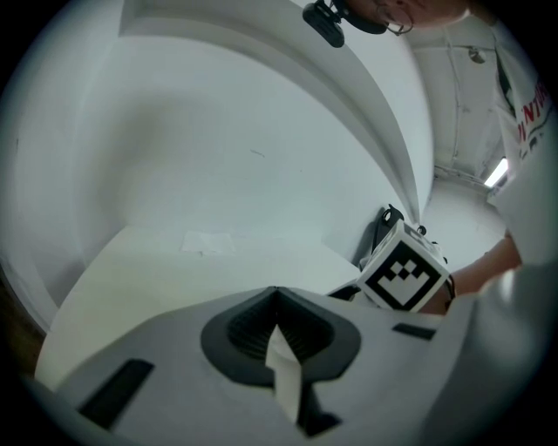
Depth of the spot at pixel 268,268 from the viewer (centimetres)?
32.0 centimetres.
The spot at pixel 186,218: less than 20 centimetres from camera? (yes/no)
No.
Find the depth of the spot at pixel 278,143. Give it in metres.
0.369 metres.
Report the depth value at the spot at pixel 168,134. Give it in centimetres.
22.6 centimetres.
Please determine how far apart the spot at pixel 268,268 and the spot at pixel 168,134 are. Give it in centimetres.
41.9 centimetres.
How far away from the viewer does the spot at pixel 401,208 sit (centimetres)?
133.9 centimetres.
